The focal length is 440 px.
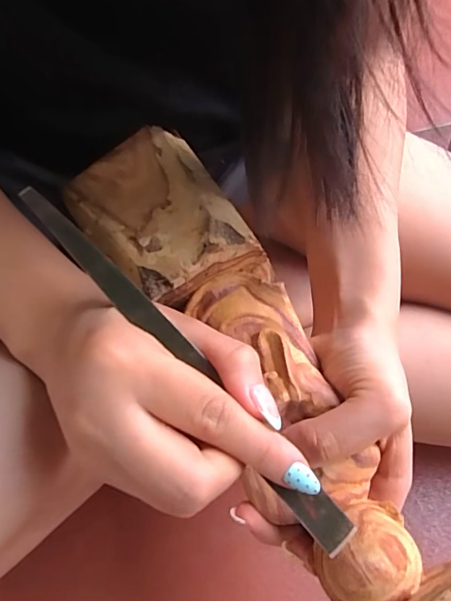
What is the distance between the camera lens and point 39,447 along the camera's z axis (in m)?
0.214

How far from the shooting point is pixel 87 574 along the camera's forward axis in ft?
1.044

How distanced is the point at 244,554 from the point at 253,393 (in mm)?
223

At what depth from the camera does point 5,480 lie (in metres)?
0.201

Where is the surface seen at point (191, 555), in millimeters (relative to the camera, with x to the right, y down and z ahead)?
(-25, 191, 330)

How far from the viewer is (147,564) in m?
0.326

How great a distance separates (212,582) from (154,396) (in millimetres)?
236

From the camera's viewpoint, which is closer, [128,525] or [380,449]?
[380,449]

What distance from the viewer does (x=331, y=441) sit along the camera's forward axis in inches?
7.47

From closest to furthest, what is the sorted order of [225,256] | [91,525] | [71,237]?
[71,237]
[225,256]
[91,525]

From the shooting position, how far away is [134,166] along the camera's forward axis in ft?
0.890

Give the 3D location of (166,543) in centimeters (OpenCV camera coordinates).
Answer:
(-4.4, 18.4, 33.4)

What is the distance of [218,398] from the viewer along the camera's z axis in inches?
6.44

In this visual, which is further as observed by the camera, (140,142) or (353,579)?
(140,142)

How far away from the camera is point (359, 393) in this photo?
7.71 inches

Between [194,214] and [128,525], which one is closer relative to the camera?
[194,214]

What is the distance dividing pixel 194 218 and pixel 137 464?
5.17 inches

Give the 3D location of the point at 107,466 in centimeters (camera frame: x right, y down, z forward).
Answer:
(-4.4, 6.1, 16.3)

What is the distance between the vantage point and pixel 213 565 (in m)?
0.327

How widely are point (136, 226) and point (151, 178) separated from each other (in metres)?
0.034

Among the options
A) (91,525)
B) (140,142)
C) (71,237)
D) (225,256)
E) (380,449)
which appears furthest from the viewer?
(91,525)

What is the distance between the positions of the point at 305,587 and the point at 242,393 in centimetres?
23.0

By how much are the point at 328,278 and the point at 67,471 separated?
0.181 m
